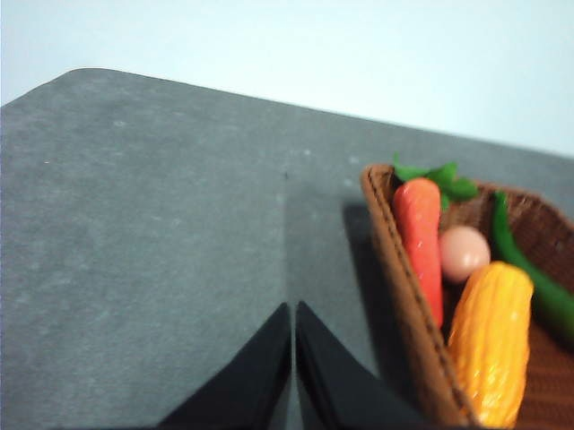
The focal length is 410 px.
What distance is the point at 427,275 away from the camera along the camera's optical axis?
303mm

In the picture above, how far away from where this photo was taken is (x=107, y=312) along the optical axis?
0.27 m

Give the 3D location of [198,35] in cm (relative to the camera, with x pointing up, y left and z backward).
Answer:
(29.0, 15.3, -65.7)

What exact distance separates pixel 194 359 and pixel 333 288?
0.415 ft

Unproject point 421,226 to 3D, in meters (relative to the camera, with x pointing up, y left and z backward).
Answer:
(-0.009, -0.104, -0.332)

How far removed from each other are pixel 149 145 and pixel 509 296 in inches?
15.62

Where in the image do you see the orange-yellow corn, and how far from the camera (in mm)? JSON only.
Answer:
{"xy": [492, 340], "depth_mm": 238}

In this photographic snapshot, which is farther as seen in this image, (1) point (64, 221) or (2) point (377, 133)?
(2) point (377, 133)

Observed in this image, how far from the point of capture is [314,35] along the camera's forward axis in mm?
660

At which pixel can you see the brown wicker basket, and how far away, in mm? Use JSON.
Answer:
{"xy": [404, 279], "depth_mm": 254}

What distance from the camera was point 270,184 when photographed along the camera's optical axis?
0.46 metres

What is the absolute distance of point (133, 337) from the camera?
25.3cm

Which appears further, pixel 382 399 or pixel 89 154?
pixel 89 154

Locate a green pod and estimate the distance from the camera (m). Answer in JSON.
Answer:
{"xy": [549, 296], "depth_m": 0.314}

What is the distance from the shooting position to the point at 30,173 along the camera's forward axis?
0.38m

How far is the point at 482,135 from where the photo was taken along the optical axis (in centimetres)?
76.0

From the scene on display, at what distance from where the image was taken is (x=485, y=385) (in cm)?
21.8

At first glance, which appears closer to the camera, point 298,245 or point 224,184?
point 298,245

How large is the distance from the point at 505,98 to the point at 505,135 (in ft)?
0.24

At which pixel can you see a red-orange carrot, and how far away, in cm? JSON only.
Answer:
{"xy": [421, 236], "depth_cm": 32.5}

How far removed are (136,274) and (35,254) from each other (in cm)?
7.3
